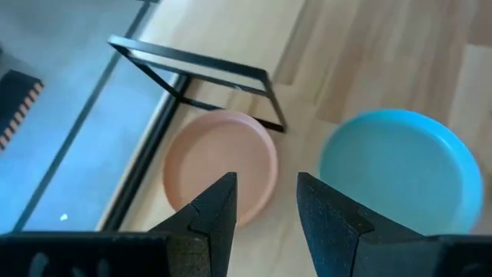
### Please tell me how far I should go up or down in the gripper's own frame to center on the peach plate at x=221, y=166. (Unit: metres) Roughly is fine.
0.12 down

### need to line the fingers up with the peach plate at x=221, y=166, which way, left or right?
left

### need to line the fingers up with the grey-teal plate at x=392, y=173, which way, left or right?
right

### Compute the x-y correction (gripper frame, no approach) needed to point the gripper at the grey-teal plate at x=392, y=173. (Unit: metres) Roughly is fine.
0.18 to the right, 0.10 down

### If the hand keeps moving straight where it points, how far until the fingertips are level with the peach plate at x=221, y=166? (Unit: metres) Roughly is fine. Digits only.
0.26

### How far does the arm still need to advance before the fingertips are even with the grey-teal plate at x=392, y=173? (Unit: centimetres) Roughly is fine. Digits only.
20

